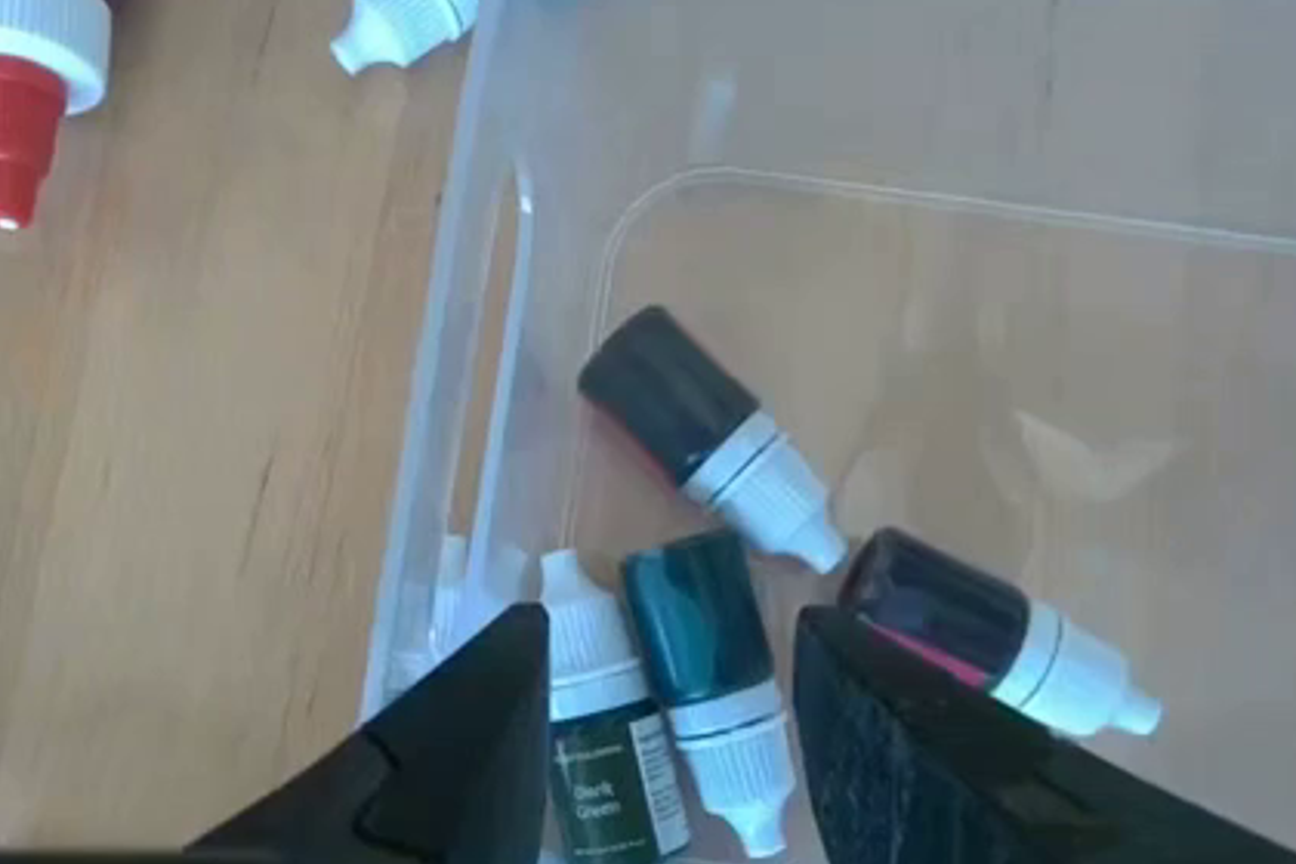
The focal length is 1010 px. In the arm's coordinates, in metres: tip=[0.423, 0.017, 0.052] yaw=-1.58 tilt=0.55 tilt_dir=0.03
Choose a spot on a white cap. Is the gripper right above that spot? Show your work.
White cap: at (408, 16)
Spot straight below the gripper: (655, 689)
Offset right in the image ≈ -0.040 m
Offset up in the image ≈ 0.111 m
Image right, in the arm's axes = (cos(yaw), sin(yaw)) = (cos(-1.58), sin(-1.58)) = (-0.009, -1.000)
Image up, in the arm's axes = (-sin(yaw), cos(yaw)) = (1.000, -0.009)
Move = offset right × image right + offset up × image up = -0.040 × (-0.009, -1.000) + 0.111 × (1.000, -0.009) = (0.111, 0.039) m
Goal = tip + move = (0.423, 0.017) + (0.111, 0.039) = (0.534, 0.056) m
Length of the move = √(0.111² + 0.039²) = 0.118 m
Lined up (within 0.02 m)? 0.118 ≥ 0.02, so no
